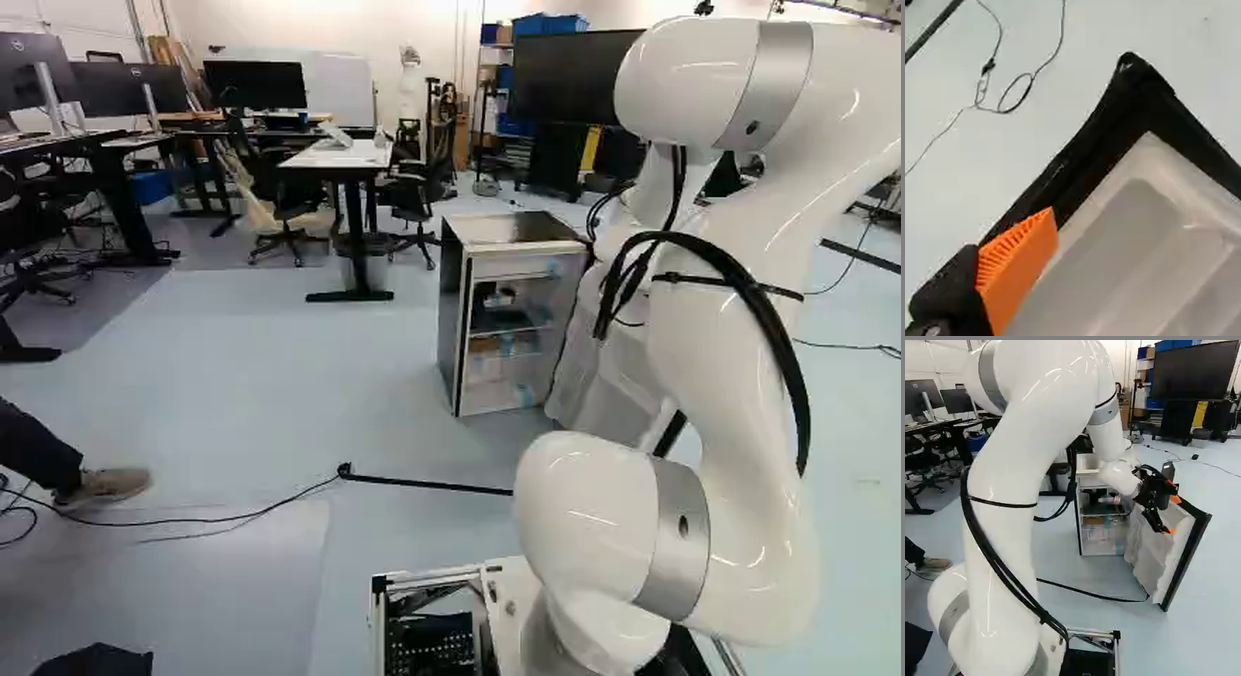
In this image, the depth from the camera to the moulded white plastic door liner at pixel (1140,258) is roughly 31.8 cm.
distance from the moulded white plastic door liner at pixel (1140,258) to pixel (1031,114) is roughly 174.2 cm
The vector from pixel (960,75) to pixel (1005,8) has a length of 71.2 cm.
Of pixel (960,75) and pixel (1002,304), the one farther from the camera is pixel (960,75).
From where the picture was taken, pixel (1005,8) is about 304.5 cm away.
